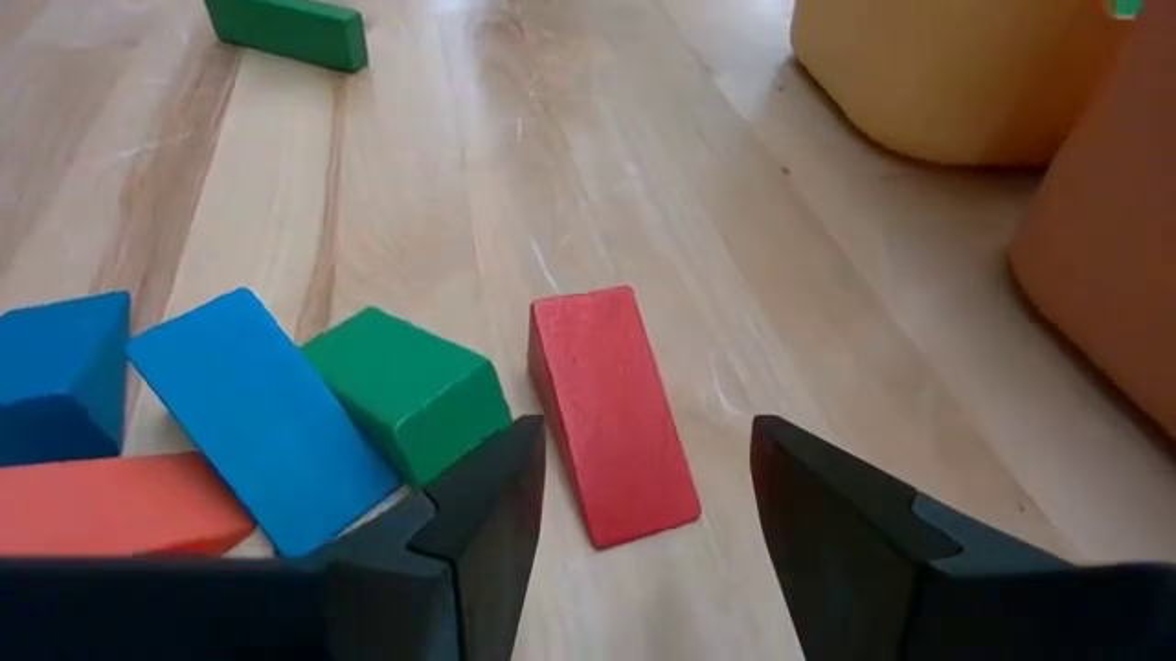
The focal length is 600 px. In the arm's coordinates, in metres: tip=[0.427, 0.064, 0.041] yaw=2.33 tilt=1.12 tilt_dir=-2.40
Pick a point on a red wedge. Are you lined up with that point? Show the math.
Red wedge: pixel (612, 414)
Where the gripper would land if it went straight down: (629, 544)
Offset right in the picture ~ -0.004 m
Offset up in the picture ~ 0.029 m
Picture right, in the arm's axes = (cos(yaw), sin(yaw)) = (cos(2.33), sin(2.33)) = (-0.688, 0.725)
Picture up, in the arm's axes = (-sin(yaw), cos(yaw)) = (-0.725, -0.688)
Move = offset right * picture right + offset up * picture up = -0.004 * (-0.688, 0.725) + 0.029 * (-0.725, -0.688) = (-0.018, -0.023) m
Goal = tip + move = (0.427, 0.064) + (-0.018, -0.023) = (0.409, 0.041) m
Distance to move = sqrt((-0.018)**2 + (-0.023)**2) = 0.029 m
Lined up (within 0.02 m)? 0.029 >= 0.02, so no
